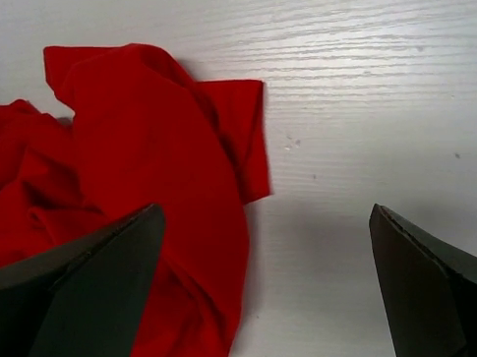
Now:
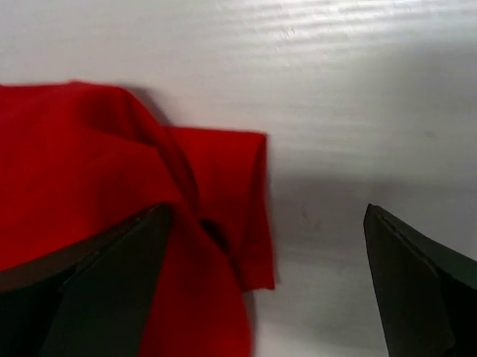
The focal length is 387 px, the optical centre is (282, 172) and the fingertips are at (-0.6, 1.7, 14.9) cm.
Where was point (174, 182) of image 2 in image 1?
[202, 113]
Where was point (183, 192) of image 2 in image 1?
[208, 120]
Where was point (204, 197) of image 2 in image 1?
[222, 125]
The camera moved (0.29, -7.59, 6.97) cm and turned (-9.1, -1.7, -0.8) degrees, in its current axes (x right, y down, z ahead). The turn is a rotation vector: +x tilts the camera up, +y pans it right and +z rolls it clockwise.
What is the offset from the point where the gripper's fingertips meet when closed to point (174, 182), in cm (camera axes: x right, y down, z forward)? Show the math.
Match in image 1: (202, 113)
Lens distortion: small
With the camera's turn undone = (202, 113) rotated by (9.1, 1.7, 0.8) degrees = (212, 47)
Parallax in y = 47 - 182 = -135 px
Pixels from centre = 47 - 172 = -125 px
Depth = (focal length · move down - pixels from centre · move ahead) / parallax = (387 · (-7.59) - (-125) · 6.97) / (-135) = (-2937.33 - (-871.25)) / (-135) = -2066.08 / (-135) = 15.3 cm
Right of the camera = (x - centre x) · depth / focal length = (174 - 282) · 15.3 / 387 = -4.3 cm
Down from the camera = (y - centre y) · depth / focal length = (182 - 172) · 15.3 / 387 = 0.4 cm
Offset = (right, down, depth) - fingertips = (-4.3, 0.4, 15.3) - (-0.6, 1.7, 14.9) = (-3.7, -1.3, 0.4) cm
Between the fingers? maybe
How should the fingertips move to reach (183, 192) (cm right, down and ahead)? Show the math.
Match in image 1: (208, 120)
Lens distortion: small
With the camera's turn undone = (208, 120) rotated by (9.1, 1.7, 0.8) degrees = (219, 55)
Parallax in y = 55 - 192 = -137 px
Pixels from centre = 55 - 172 = -117 px
Depth = (focal length · move down - pixels from centre · move ahead) / parallax = (387 · (-7.59) - (-117) · 6.97) / (-137) = (-2937.33 - (-815.49)) / (-137) = -2121.84 / (-137) = 15.5 cm
Right of the camera = (x - centre x) · depth / focal length = (183 - 282) · 15.5 / 387 = -4.0 cm
Down from the camera = (y - centre y) · depth / focal length = (192 - 172) · 15.5 / 387 = 0.8 cm
Offset = (right, down, depth) - fingertips = (-4.0, 0.8, 15.5) - (-0.6, 1.7, 14.9) = (-3.4, -0.9, 0.6) cm
Between the fingers? maybe
